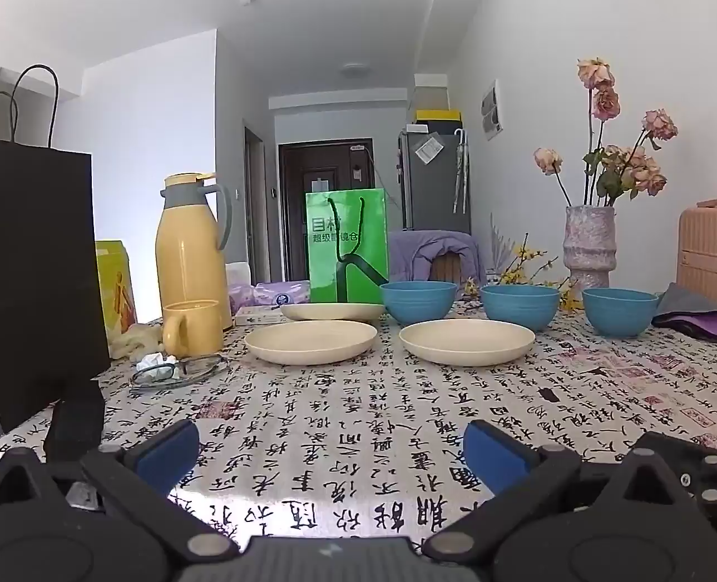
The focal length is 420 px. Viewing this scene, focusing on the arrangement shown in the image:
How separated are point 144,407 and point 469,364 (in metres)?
0.38

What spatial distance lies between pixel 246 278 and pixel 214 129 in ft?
7.75

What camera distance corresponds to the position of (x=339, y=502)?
24.4 cm

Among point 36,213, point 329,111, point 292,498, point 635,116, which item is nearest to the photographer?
point 292,498

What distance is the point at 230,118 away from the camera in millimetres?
3176

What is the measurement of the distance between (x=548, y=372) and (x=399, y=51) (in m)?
3.77

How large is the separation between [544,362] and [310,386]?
0.997ft

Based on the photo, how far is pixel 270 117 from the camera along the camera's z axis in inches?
184.21

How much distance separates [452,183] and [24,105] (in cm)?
408.9

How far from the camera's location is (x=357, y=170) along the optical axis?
5.00 m

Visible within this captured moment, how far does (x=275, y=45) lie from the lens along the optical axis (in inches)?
125.15

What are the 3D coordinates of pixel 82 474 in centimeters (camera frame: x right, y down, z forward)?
(-6.2, 4.0, 7.1)

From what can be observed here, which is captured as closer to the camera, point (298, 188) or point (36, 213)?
point (36, 213)

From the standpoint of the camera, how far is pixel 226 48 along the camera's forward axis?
2940 millimetres

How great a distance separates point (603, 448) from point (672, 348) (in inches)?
14.53

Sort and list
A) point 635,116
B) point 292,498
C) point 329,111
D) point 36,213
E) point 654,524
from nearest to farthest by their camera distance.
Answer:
1. point 654,524
2. point 292,498
3. point 36,213
4. point 635,116
5. point 329,111

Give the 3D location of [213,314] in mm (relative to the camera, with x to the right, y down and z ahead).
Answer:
(-222, 35, 612)

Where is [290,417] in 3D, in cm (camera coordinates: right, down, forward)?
(-6.4, 11.9, 37.7)

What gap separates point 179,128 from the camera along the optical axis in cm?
279.9

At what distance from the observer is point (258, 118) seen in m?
4.10

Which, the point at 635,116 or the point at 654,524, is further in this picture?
the point at 635,116

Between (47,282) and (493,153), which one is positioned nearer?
(47,282)

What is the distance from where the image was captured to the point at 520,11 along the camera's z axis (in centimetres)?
169.5
